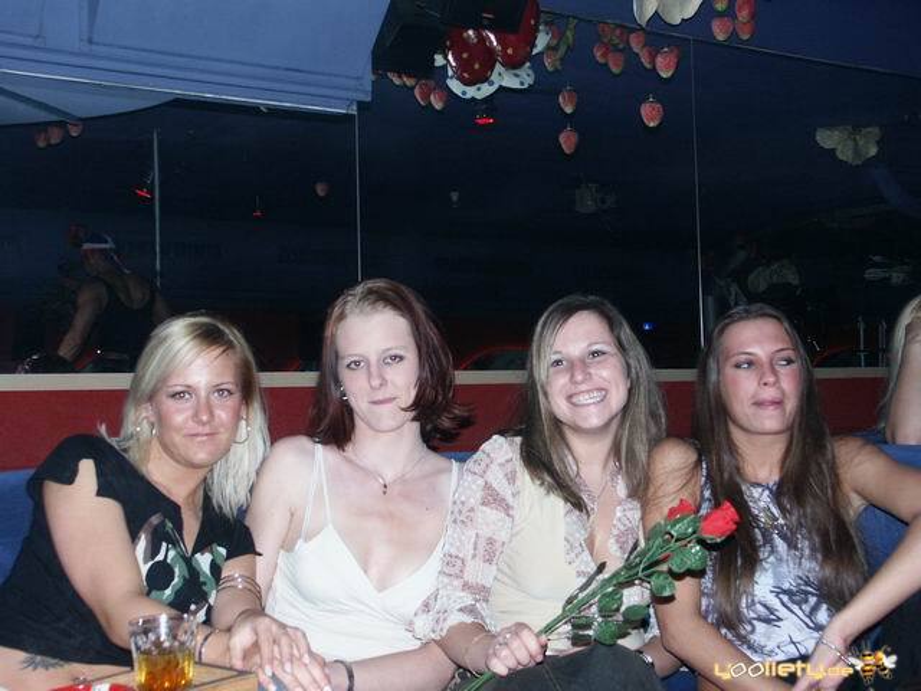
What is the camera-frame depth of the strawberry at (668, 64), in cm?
208.0
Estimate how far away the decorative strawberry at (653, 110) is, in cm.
225.0
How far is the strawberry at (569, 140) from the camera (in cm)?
255.0
